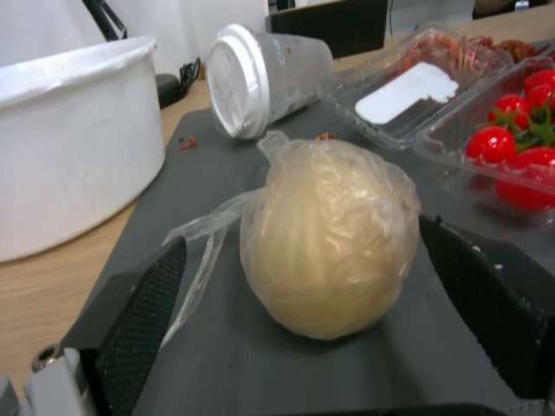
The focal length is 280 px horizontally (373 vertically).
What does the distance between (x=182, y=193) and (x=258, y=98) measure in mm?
99

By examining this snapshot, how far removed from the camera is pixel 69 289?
0.625ft

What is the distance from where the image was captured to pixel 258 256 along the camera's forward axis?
0.128 metres

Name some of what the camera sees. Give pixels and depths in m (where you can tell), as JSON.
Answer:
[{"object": "large white deep bowl", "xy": [69, 132], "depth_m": 0.195}, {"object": "thin clear bag", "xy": [329, 253]}, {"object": "clear plastic cup", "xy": [265, 75]}]

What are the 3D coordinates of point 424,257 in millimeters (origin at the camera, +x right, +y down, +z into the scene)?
(85, 19, 162)

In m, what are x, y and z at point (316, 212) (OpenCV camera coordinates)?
(0.016, 0.000, 0.114)

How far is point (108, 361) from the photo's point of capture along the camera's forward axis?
2.71 inches

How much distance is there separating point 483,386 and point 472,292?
4.5cm

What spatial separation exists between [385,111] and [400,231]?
169 mm

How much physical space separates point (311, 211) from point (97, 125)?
18.3cm

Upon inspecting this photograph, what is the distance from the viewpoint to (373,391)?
116mm

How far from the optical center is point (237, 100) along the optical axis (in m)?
0.283

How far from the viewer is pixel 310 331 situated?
0.124 metres

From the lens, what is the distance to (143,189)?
26.7 centimetres

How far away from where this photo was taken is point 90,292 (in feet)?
0.606

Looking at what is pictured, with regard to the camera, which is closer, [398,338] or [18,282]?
[398,338]

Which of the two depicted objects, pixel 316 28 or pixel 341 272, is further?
pixel 316 28
